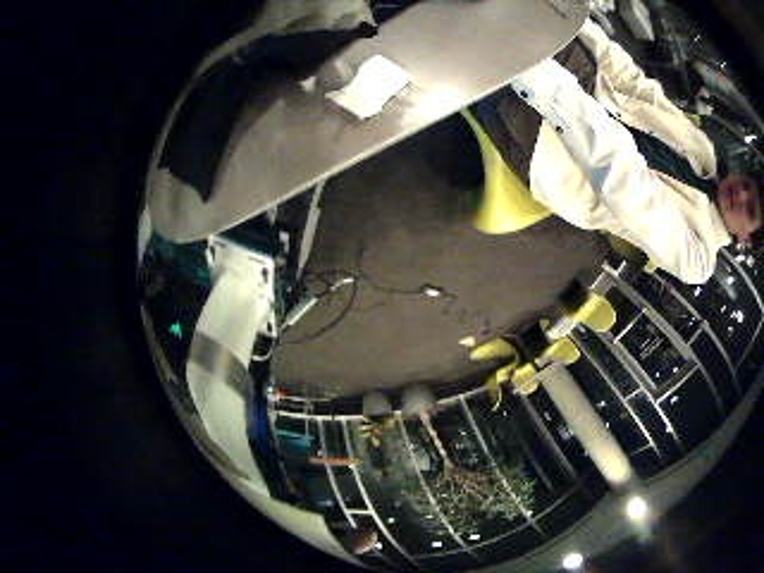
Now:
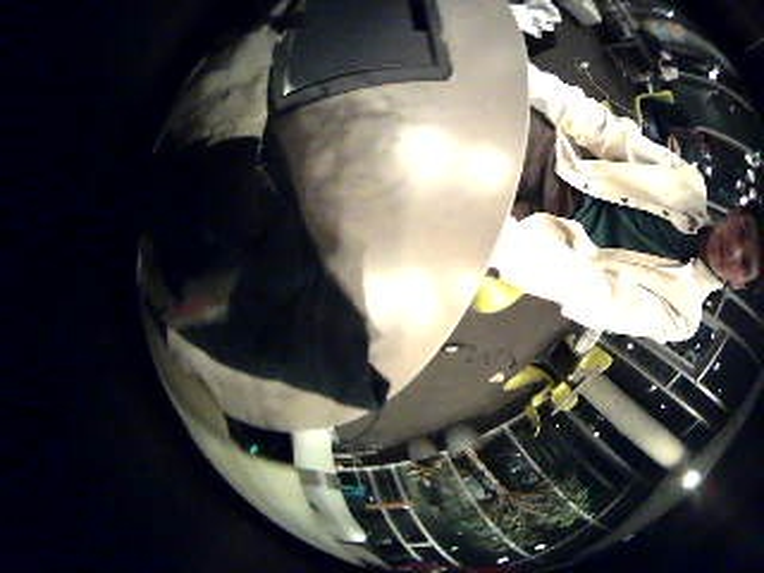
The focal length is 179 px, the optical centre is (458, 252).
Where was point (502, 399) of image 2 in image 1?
[465, 368]
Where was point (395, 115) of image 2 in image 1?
out of view
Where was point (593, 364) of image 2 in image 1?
[560, 353]
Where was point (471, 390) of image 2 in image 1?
[439, 348]
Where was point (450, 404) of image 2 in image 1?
[414, 359]
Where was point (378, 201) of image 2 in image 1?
out of view
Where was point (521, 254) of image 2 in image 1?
[576, 94]
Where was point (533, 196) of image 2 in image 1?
hidden
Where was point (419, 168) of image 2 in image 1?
out of view
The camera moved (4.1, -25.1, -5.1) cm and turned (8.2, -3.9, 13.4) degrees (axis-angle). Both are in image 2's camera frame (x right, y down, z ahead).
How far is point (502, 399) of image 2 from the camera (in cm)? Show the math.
Same point in image 1: (465, 368)
Lens distortion: too large to triangulate
Depth ~ 230.1 cm
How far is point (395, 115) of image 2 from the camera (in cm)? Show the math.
Same point in image 1: out of view, so can't triangulate
Depth ~ 10.2 cm
